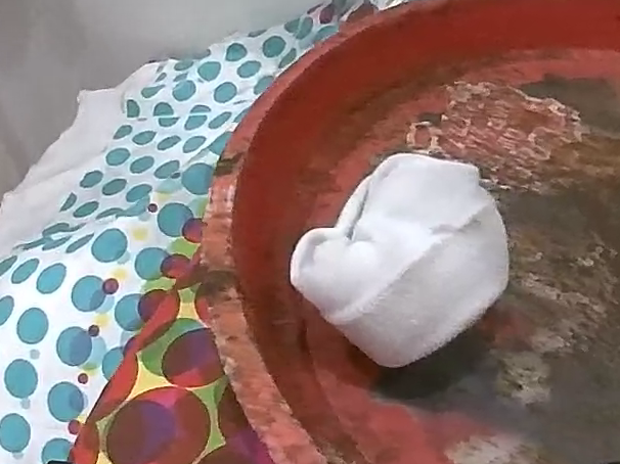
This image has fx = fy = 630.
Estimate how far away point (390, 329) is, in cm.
16.5
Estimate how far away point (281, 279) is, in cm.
21.2
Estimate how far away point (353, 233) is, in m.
0.176
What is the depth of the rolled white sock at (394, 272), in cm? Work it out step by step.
Actual size ≈ 5.7 cm
Edge pixels: (336, 328), (485, 189)
Size in pixels = sqrt((485 - 336)^2 + (328 - 189)^2) = 204 px
Depth = focal length * actual size / size in pixels = 630 * 5.7 / 204 = 17.6 cm
